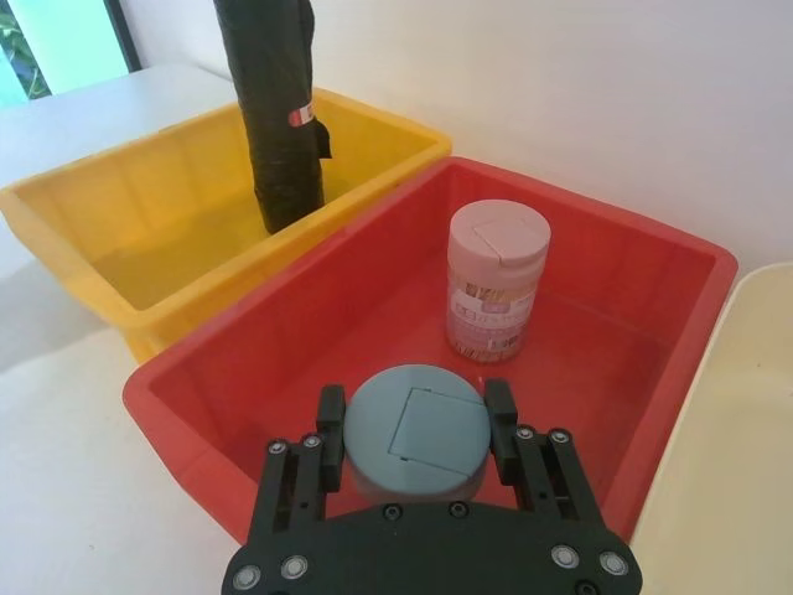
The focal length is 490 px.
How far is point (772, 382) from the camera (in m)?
0.265
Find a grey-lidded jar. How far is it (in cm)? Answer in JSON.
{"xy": [411, 431], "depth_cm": 16.1}
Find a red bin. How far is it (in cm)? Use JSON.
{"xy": [236, 358], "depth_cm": 22.6}
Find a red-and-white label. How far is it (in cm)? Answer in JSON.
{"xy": [299, 117], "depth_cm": 31.0}
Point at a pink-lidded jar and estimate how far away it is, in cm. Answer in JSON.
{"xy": [496, 279], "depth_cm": 23.4}
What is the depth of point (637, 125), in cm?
31.2
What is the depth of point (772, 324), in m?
0.253
